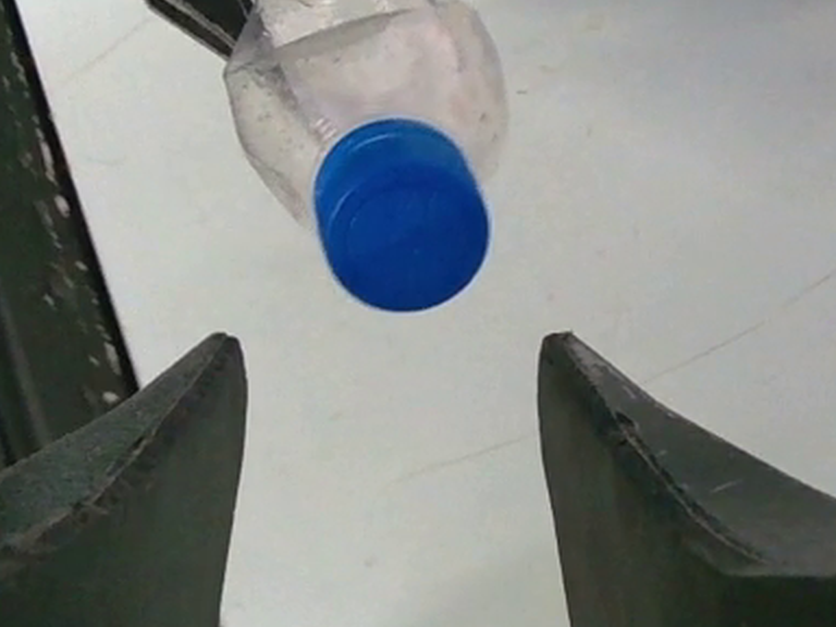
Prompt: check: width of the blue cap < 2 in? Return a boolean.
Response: True

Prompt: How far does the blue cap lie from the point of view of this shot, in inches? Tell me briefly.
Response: 6.0 in or so.

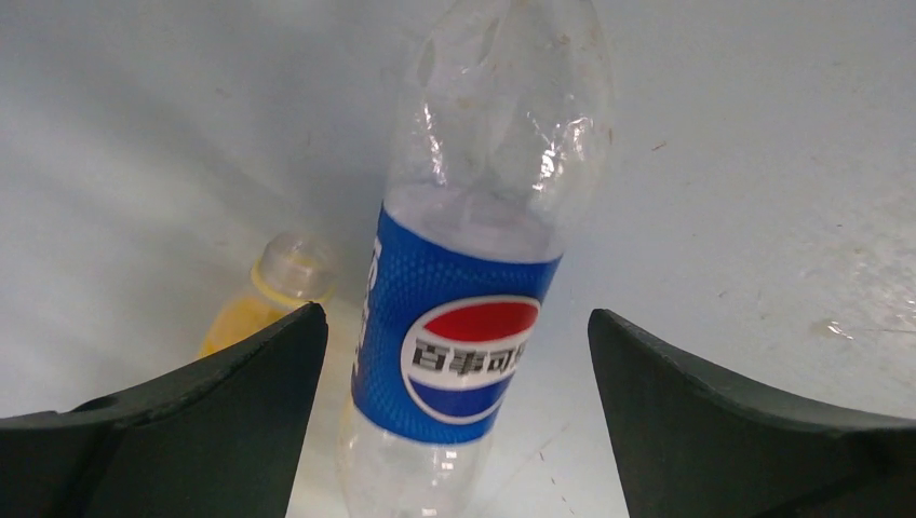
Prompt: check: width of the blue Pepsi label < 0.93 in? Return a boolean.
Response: False

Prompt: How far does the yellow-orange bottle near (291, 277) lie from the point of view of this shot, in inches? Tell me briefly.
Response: 6.7 in or so.

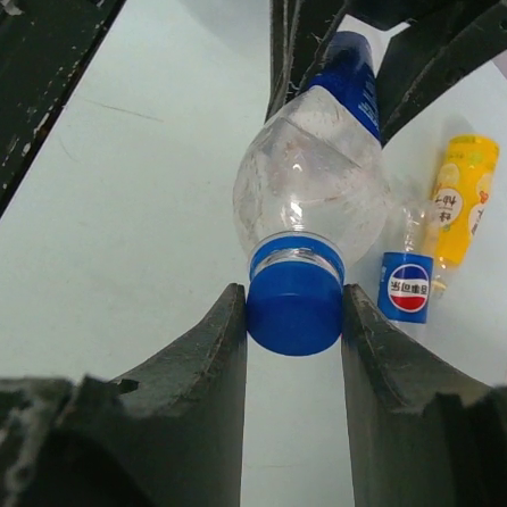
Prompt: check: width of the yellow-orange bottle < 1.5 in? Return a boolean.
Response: False

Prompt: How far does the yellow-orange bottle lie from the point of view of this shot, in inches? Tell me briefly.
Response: 24.1 in or so.

